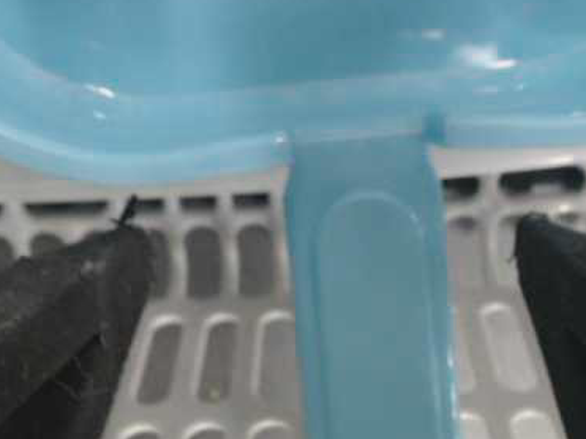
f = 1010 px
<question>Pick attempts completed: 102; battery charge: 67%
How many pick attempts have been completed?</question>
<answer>102 pick attempts have been completed.</answer>
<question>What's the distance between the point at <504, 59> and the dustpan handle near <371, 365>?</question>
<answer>5.6 cm</answer>
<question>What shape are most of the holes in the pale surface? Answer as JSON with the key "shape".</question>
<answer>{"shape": "elongated with rounded ends"}</answer>
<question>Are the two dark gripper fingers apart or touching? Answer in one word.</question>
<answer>Apart</answer>
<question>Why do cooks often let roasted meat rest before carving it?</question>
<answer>Resting helps the meat hold on to its juices when it is cut.</answer>
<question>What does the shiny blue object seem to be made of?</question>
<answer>It seems to be made of plastic.</answer>
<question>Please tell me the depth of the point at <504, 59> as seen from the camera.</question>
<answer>16.8 cm</answer>
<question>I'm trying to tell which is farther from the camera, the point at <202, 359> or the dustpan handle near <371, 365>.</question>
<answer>the point at <202, 359></answer>
